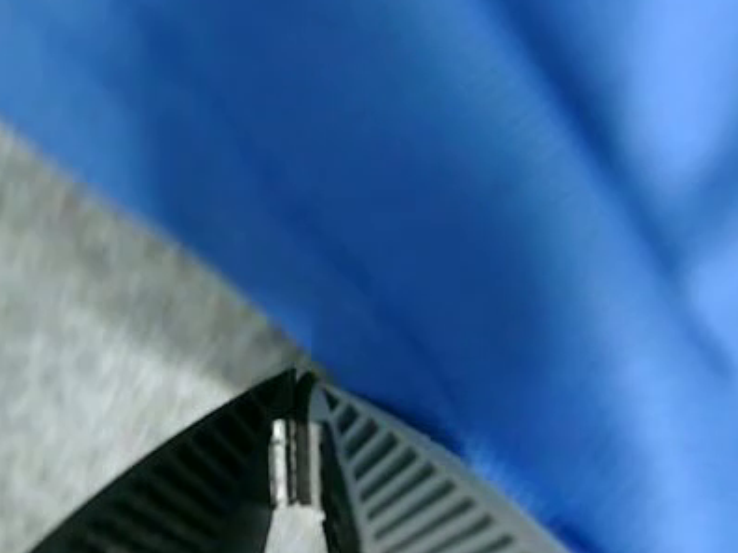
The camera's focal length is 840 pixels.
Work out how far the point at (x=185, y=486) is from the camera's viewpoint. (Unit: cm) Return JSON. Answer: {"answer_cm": 10.1}
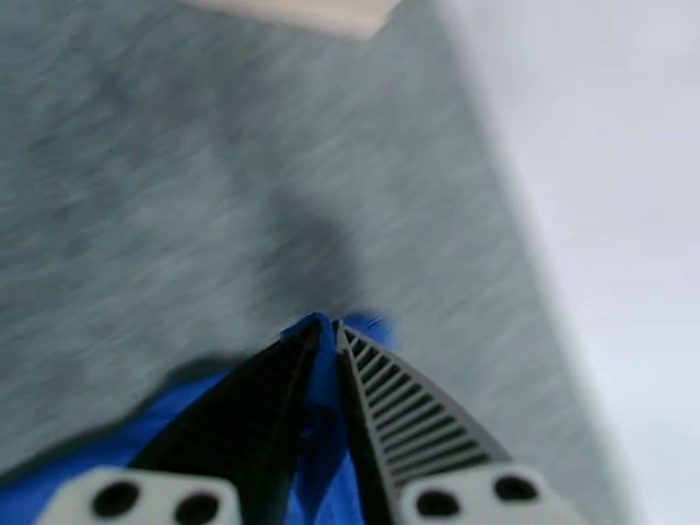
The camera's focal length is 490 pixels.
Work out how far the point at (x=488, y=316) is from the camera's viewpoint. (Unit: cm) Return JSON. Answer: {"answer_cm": 32.8}
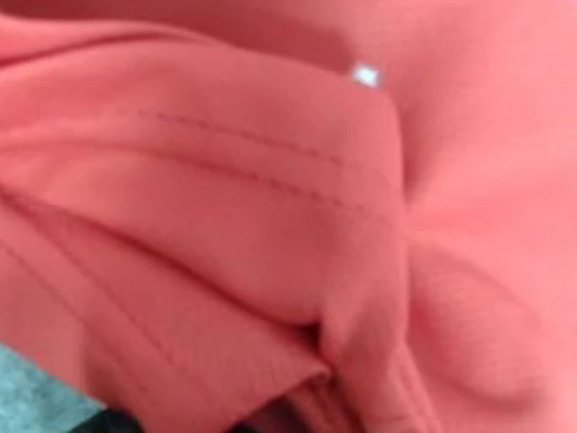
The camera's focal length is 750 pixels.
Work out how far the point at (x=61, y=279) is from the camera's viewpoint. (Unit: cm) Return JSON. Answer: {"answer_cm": 12.4}
